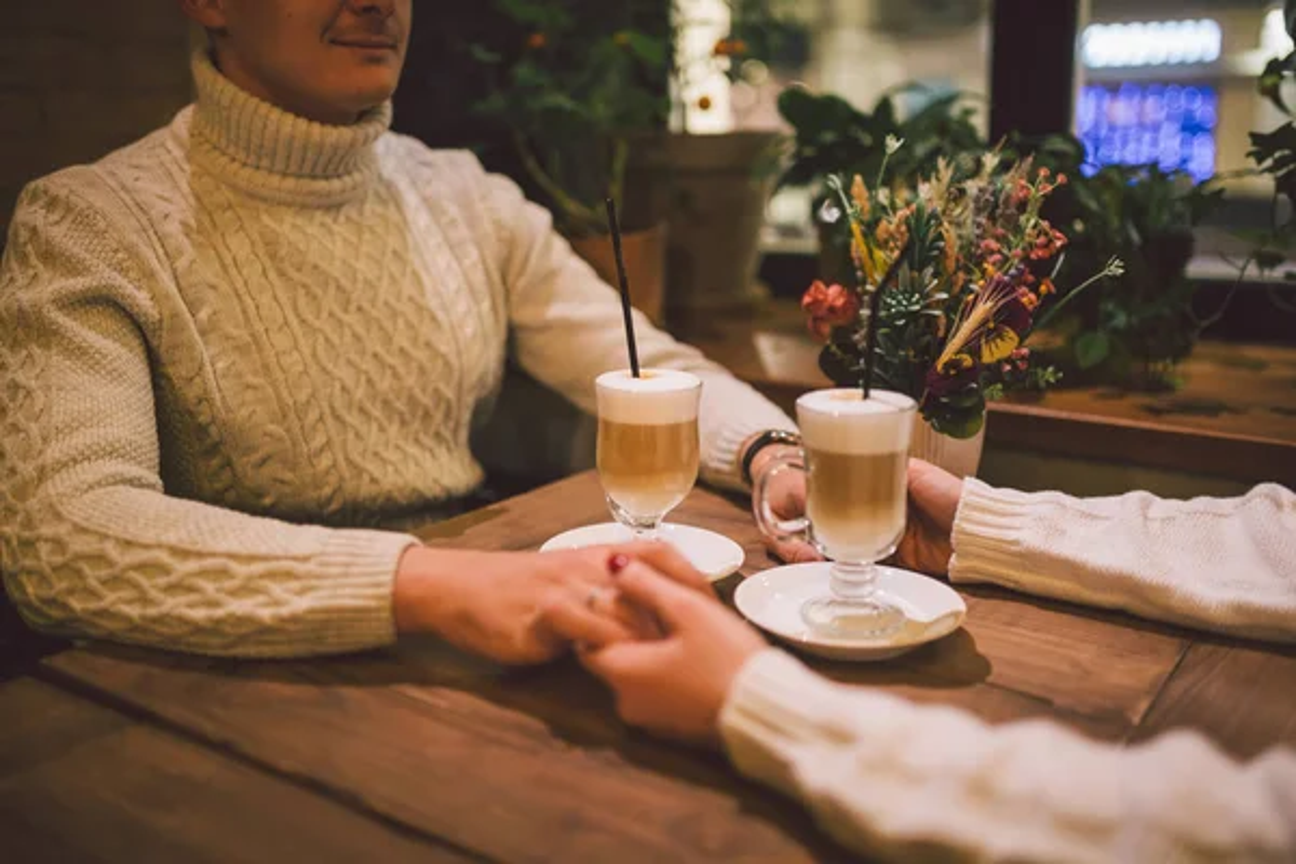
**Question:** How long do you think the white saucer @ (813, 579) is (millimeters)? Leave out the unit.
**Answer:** 145

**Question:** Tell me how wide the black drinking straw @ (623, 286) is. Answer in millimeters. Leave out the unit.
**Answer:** 6

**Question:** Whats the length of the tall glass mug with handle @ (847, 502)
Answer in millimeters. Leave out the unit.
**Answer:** 147

